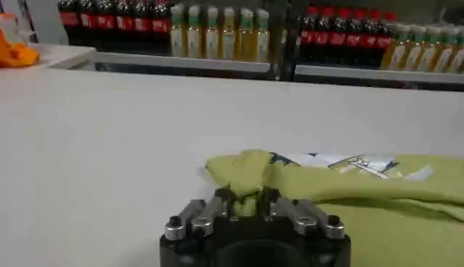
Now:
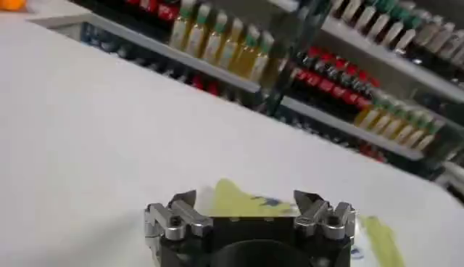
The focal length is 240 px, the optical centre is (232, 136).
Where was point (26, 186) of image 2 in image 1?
[64, 183]
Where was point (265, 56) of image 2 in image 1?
[266, 32]
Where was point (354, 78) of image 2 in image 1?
[366, 21]
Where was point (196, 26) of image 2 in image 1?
[191, 28]
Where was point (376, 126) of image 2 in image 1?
[408, 62]
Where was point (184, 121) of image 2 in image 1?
[196, 105]
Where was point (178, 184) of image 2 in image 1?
[201, 154]
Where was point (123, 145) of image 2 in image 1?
[142, 136]
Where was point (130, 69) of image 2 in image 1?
[138, 78]
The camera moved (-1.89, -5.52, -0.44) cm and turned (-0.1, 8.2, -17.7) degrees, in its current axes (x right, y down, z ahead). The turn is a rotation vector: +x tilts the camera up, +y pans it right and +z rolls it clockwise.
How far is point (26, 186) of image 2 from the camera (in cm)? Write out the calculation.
Match in image 1: (64, 183)
Lens distortion: small
With the camera's turn undone = (64, 183) rotated by (0.1, -8.2, 17.7) degrees = (0, 123)
Parallax in y = 123 − 186 = -63 px
Pixels from centre = 123 − 136 = -13 px
Depth = (focal length × move down − pixels from centre × move ahead) / parallax = (240 × (-5.52) − (-13) × (-0.44)) / (-63) = (-1324.8 − 5.72) / (-63) = -1330.52 / (-63) = 21.1 cm
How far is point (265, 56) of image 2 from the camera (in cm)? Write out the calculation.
Match in image 1: (266, 32)
Lens distortion: small
With the camera's turn undone = (266, 32) rotated by (0.1, -8.2, 17.7) degrees = (261, 43)
Parallax in y = 43 − 56 = -13 px
Pixels from centre = 43 − 136 = -93 px
Depth = (focal length × move down − pixels from centre × move ahead) / parallax = (240 × (-5.52) − (-93) × (-0.44)) / (-13) = (-1324.8 − 40.92) / (-13) = -1365.72 / (-13) = 105.1 cm
